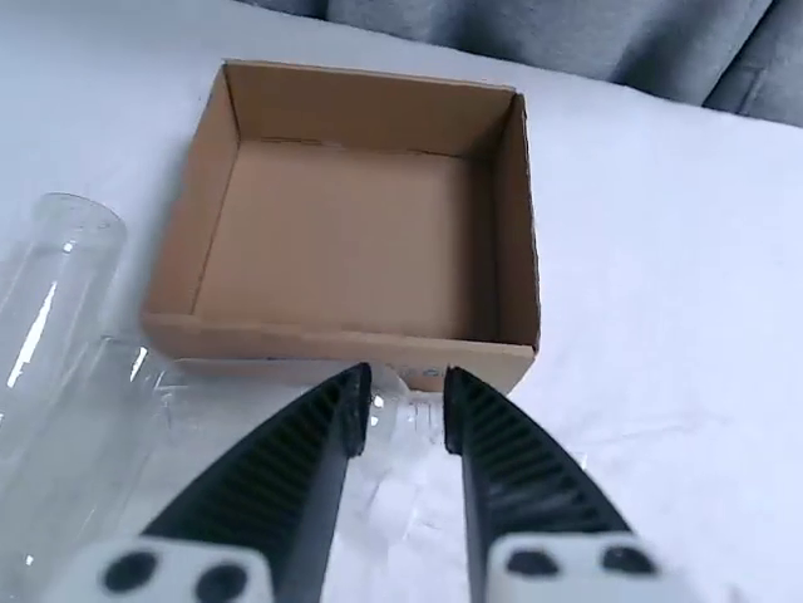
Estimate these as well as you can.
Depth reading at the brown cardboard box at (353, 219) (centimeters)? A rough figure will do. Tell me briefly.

Roughly 32 centimetres from the viewpoint.

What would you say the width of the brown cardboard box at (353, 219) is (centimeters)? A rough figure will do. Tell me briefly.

The brown cardboard box at (353, 219): about 17 centimetres.

